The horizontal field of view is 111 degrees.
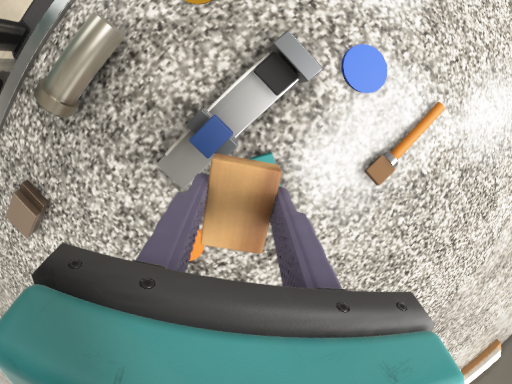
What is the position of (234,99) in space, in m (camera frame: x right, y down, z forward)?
(-0.026, -0.111, 0.303)

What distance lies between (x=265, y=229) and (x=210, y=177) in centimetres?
5.7

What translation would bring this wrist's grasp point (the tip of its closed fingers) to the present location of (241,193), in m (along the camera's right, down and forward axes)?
(0.002, -0.001, -0.021)

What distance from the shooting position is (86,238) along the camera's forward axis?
0.374m

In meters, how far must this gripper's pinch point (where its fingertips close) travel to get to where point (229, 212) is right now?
0.022

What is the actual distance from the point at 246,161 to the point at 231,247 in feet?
0.222

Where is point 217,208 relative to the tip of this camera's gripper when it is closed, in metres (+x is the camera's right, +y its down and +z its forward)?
(-0.015, 0.010, -0.018)

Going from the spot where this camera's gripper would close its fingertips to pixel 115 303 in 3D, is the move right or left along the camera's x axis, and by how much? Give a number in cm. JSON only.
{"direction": "left", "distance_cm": 2.3}

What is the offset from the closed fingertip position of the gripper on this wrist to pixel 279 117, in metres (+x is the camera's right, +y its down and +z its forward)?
(0.043, -0.098, 0.123)

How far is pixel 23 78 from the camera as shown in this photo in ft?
0.879

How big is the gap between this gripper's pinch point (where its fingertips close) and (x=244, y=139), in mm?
148

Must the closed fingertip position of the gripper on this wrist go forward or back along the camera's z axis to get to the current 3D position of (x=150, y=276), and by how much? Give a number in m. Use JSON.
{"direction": "back", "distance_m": 0.138}

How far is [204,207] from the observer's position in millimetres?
188

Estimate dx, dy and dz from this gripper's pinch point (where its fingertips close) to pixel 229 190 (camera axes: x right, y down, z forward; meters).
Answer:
(-0.006, -0.003, -0.023)

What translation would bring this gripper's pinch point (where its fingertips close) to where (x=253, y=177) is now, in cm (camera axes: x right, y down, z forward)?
(1.1, -1.2, -2.5)

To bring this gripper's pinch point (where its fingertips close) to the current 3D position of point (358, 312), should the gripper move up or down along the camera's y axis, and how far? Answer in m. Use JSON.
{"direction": "down", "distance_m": 0.036}

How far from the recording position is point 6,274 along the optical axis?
396 mm

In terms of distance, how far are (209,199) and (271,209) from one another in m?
0.046

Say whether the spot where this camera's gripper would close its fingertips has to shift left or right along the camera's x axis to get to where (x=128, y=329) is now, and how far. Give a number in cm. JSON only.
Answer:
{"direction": "left", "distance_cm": 1.7}

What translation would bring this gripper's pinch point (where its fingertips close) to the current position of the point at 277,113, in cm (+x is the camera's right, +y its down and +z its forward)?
(4.0, -10.2, 12.0)
